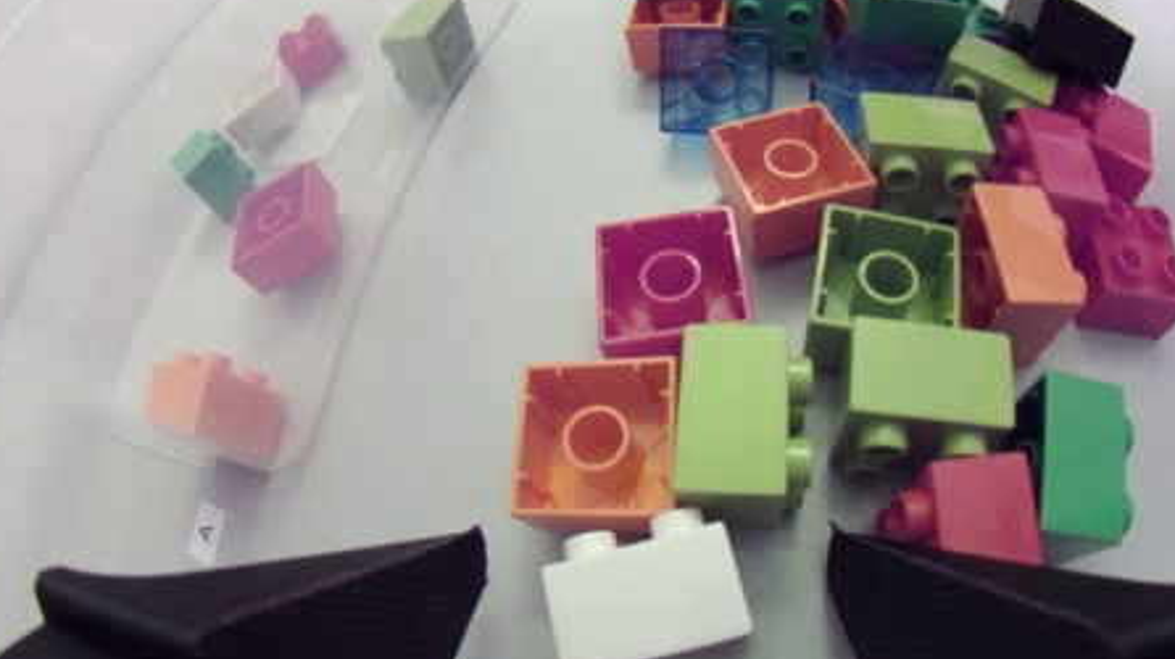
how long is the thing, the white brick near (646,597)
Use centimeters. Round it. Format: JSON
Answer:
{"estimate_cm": 3}
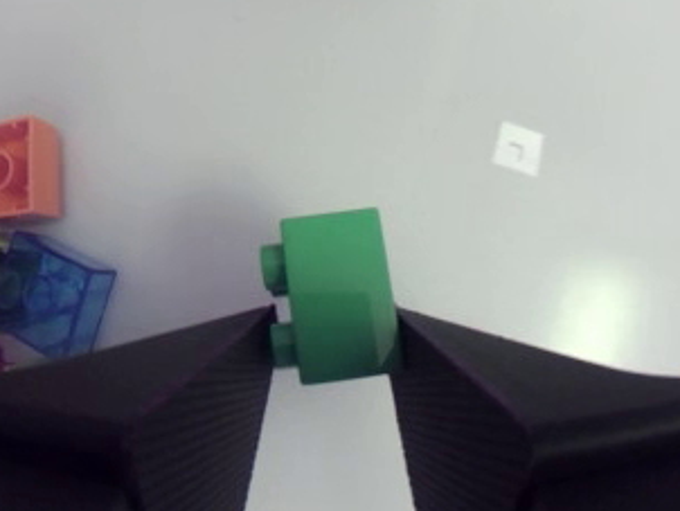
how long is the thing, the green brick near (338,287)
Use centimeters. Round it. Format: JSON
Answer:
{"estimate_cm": 3}
